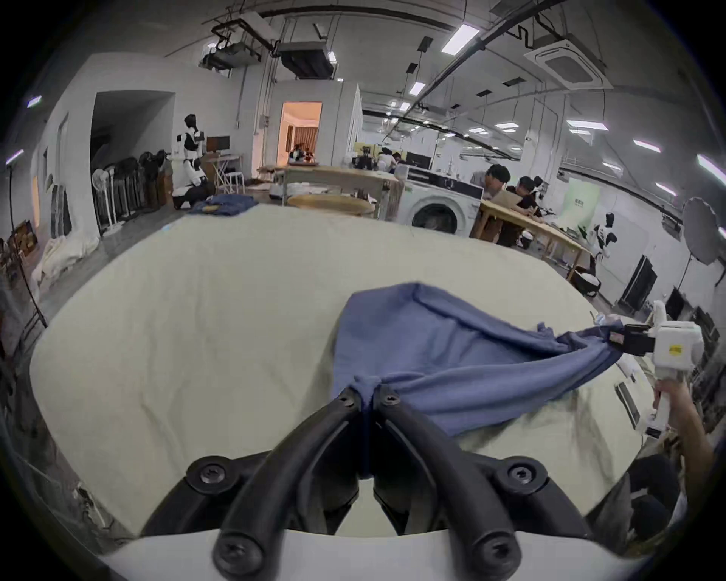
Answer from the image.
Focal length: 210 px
depth of the surface at (x=436, y=205): 1.4 metres
farther one between the surface at (x=207, y=321) and the surface at (x=345, y=109): the surface at (x=345, y=109)
closer to viewer the surface at (x=193, y=269) vs the surface at (x=331, y=152): the surface at (x=193, y=269)
